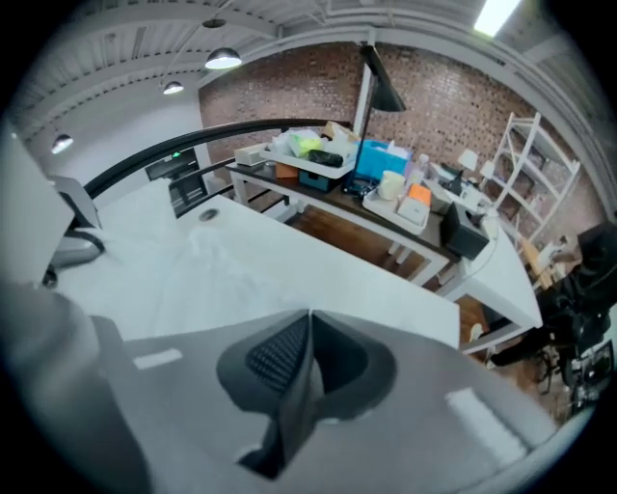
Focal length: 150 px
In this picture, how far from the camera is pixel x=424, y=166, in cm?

~55.0 centimeters

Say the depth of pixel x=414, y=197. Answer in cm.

~39.8 centimeters

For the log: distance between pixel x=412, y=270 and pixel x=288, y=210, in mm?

~1413 millimeters

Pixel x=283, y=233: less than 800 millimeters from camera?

yes

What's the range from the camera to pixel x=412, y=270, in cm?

~121.1 centimeters

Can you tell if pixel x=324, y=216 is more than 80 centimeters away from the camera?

yes

